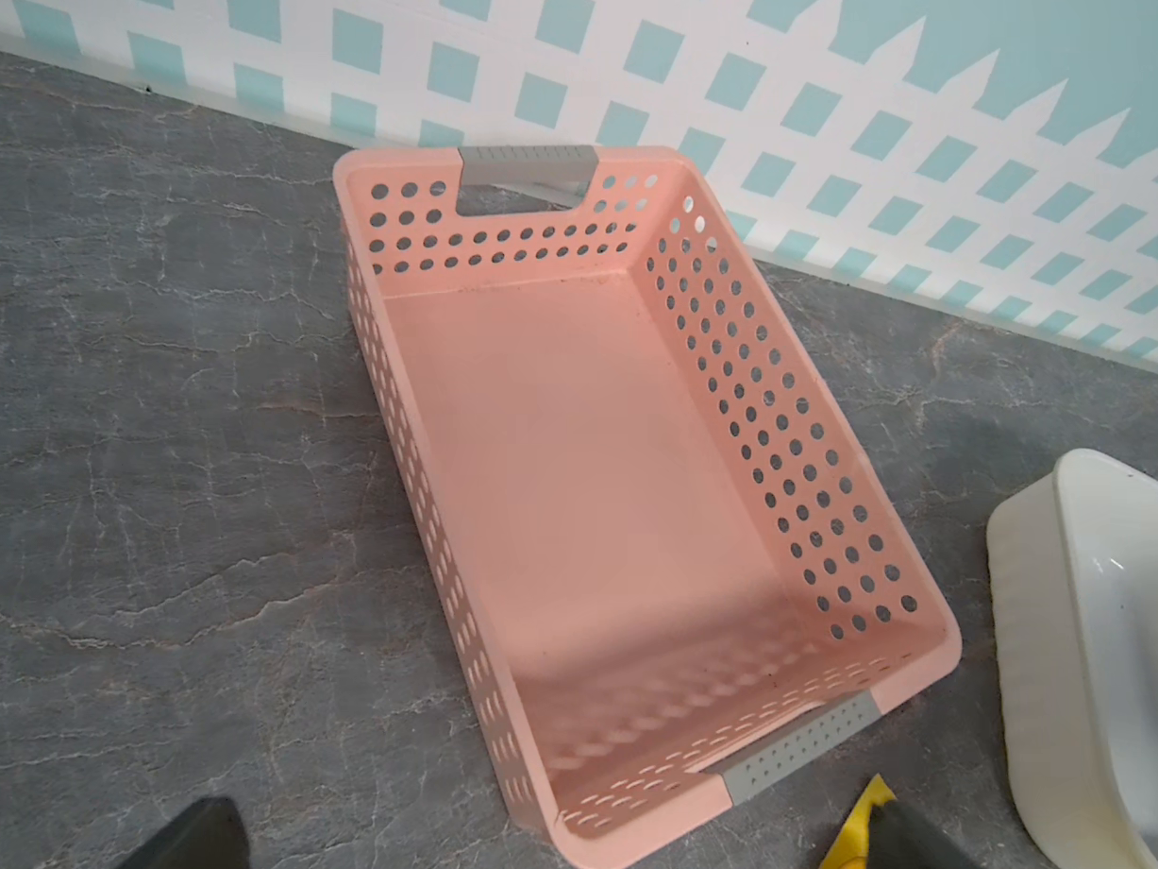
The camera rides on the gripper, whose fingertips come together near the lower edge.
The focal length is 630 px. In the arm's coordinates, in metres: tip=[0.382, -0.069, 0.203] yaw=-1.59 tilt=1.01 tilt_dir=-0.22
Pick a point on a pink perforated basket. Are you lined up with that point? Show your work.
Pink perforated basket: pixel (691, 597)
Going straight down, the gripper lands at: (394, 853)
Gap right in the image ≈ 0.144 m
Gap up in the image ≈ 0.113 m
Image right, in the arm's axes = (cos(yaw), sin(yaw)) = (cos(-1.59), sin(-1.59)) = (-0.019, -1.000)
Image up, in the arm's axes = (-sin(yaw), cos(yaw)) = (1.000, -0.019)
Move = gap right × image right + gap up × image up = 0.144 × (-0.019, -1.000) + 0.113 × (1.000, -0.019) = (0.110, -0.146) m
Target = tip + move = (0.382, -0.069) + (0.110, -0.146) = (0.492, -0.215) m
Distance to move = √(0.110² + (-0.146)²) = 0.183 m
Lined up (within 0.02 m)? 0.183 ≥ 0.02, so no
